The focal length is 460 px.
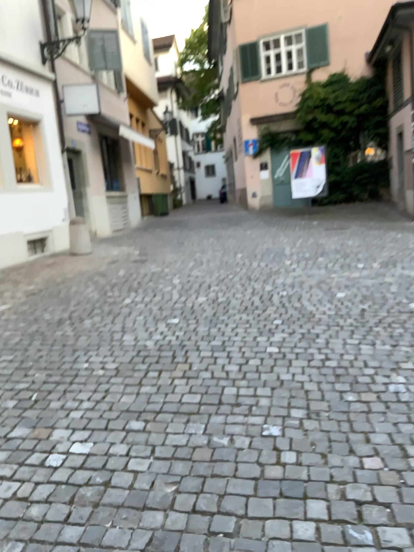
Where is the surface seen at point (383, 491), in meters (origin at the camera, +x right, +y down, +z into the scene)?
(0.72, 0.90, 1.88)

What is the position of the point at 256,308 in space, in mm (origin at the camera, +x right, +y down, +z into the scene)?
(474, 360, 4355)

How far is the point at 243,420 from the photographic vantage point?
2.44 metres

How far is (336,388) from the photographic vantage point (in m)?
2.77

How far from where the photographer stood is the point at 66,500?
1.91 m

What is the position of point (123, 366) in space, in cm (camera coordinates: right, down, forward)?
(-57, 66, 319)

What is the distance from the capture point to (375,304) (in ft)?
14.1

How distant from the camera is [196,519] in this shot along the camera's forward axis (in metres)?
1.77

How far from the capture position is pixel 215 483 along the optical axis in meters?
1.97

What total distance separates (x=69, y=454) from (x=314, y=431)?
1205 mm

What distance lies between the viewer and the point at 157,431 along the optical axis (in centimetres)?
238

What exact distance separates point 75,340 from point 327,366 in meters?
1.97

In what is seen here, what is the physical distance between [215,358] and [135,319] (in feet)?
3.87

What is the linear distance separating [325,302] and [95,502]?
3.08m

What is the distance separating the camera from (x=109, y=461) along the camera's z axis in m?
2.15

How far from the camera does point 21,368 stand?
128 inches

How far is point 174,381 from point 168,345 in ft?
2.06

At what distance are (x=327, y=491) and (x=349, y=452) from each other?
0.31 meters
